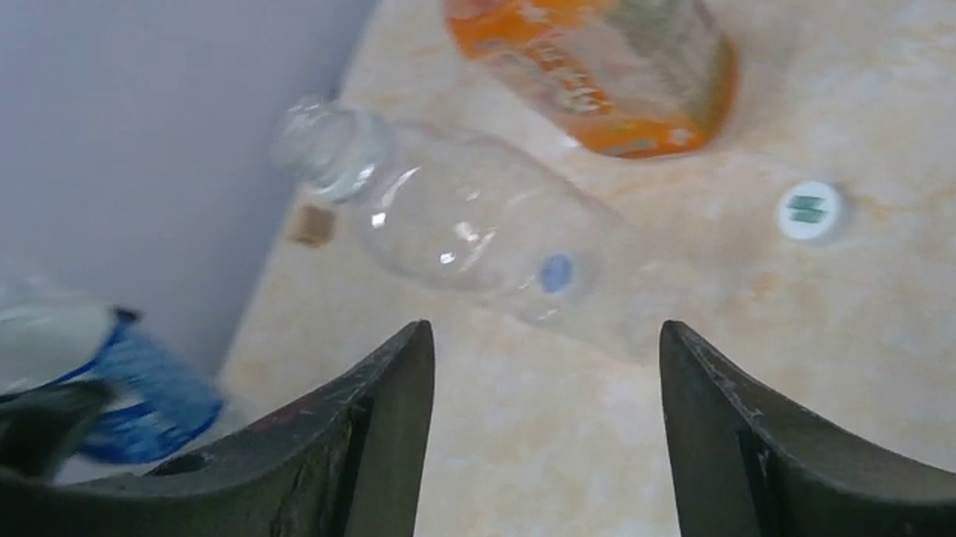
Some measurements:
Prompt: From the wrist camera view, is the blue label @ column 139, row 432 on the gripper's left side? True or false?
Response: true

Prompt: Moving forward 6 centimeters along where it's aimed, does the hand stay short of the blue label @ column 139, row 432? True or false?
Response: false

Prompt: Under 8 centimeters from my fingertips to the squat orange bottle @ column 577, row 16? True or false?
Response: false

Prompt: Give the straight-line distance between the white cap @ column 811, row 207 and the tool tip. Use centimeters.
Response: 19.2 centimeters

